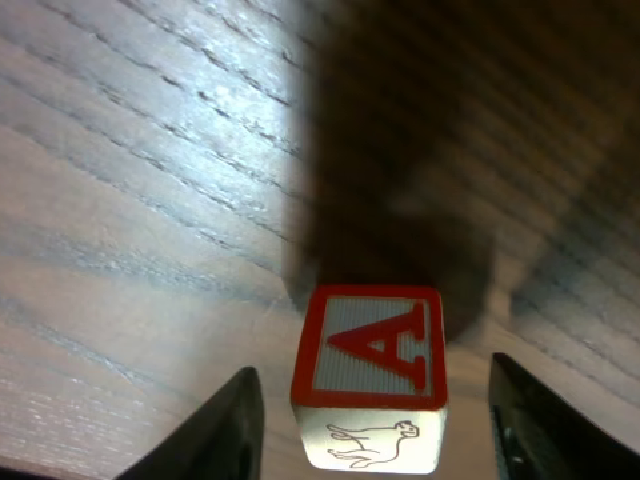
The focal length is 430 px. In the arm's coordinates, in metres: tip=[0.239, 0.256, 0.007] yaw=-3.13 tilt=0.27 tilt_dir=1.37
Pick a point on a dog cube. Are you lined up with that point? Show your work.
Dog cube: pixel (368, 395)
Where the gripper would land: (361, 396)
Offset right in the image ≈ 0.002 m
Offset up in the image ≈ 0.014 m
Image right, in the arm's axes = (cos(yaw), sin(yaw)) = (cos(-3.13), sin(-3.13)) = (-1.000, -0.012)
Image up, in the arm's axes = (-sin(yaw), cos(yaw)) = (0.012, -1.000)
Move = offset right × image right + offset up × image up = 0.002 × (-1.000, -0.012) + 0.014 × (0.012, -1.000) = (-0.002, -0.014) m
New position = tip + move = (0.239, 0.256) + (-0.002, -0.014) = (0.237, 0.242) m
Length of the move = √((-0.002)² + (-0.014)²) = 0.014 m
Lined up (within 0.02 m)? 0.014 < 0.02, so yes
